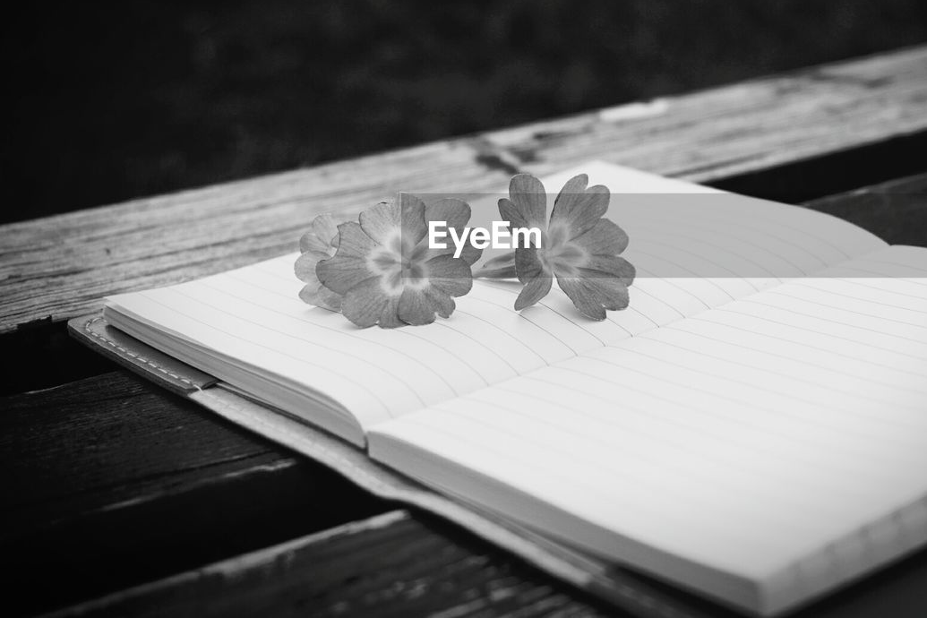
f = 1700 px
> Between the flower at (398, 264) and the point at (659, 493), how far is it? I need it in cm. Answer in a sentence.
The distance of the point at (659, 493) from the flower at (398, 264) is about 8.9cm.
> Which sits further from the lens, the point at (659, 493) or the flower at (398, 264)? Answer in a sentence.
Of the two, the flower at (398, 264) and the point at (659, 493), the farther is the flower at (398, 264).
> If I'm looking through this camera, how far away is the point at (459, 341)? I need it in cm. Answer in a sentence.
The z-distance from the camera to the point at (459, 341) is 31.8cm.
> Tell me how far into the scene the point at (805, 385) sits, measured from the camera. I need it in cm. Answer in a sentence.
The estimated depth of the point at (805, 385) from the camera is 29.3cm.
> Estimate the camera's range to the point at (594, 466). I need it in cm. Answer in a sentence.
The point at (594, 466) sits 27.2cm from the camera.
